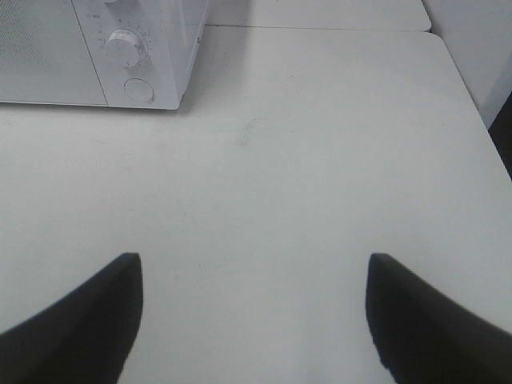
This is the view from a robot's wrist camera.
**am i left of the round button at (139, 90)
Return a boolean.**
false

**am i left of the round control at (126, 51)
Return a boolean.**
false

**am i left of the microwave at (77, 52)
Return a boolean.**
false

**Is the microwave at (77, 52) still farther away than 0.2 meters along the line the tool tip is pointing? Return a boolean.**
true

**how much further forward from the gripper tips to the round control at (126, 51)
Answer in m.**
0.361 meters

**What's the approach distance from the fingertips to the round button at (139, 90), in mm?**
406 millimeters

